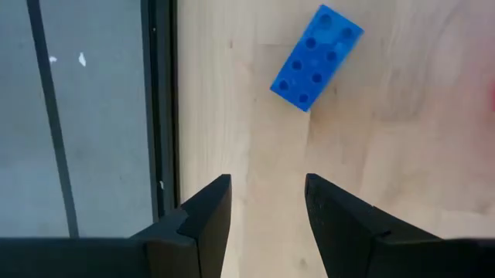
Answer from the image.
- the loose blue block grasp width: 31 mm
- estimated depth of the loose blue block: 163 mm
